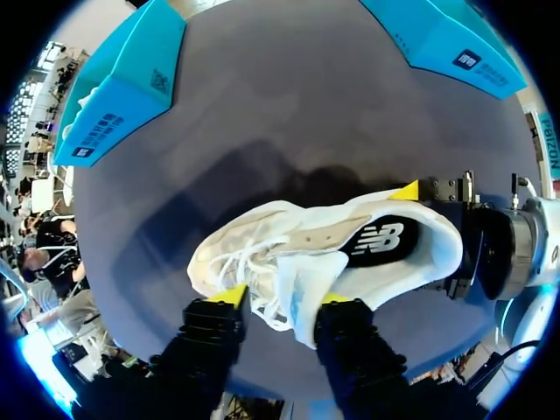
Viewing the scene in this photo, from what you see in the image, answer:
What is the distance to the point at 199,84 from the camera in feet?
0.747

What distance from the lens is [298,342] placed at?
0.786ft

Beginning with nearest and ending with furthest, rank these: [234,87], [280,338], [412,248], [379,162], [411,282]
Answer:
[411,282] → [412,248] → [379,162] → [234,87] → [280,338]

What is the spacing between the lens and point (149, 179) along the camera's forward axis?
25.7 cm

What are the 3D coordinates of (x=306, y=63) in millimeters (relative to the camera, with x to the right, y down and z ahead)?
(41, -218, 199)

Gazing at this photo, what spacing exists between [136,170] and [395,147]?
418 millimetres

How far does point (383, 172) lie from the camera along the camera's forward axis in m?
0.199

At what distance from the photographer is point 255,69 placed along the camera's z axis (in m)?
0.212

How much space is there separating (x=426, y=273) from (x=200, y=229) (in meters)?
0.275

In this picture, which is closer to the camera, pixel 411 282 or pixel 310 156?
pixel 411 282

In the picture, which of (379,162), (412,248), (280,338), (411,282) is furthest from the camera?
(280,338)

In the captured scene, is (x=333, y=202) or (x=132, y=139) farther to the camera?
(x=132, y=139)

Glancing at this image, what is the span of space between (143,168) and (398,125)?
0.410 metres

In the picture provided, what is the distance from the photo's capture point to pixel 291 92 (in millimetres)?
208

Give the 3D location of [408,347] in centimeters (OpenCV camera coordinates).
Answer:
(23.9, 24.6, 20.9)

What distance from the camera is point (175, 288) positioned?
0.880 feet

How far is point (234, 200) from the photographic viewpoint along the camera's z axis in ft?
0.767

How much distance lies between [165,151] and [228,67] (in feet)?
0.556

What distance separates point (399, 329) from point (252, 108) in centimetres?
40.4

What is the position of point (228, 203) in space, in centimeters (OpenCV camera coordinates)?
(-6.5, -1.4, 23.5)

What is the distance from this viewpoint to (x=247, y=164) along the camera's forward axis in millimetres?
227

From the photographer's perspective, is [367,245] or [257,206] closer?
[367,245]

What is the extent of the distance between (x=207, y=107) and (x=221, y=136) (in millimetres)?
60
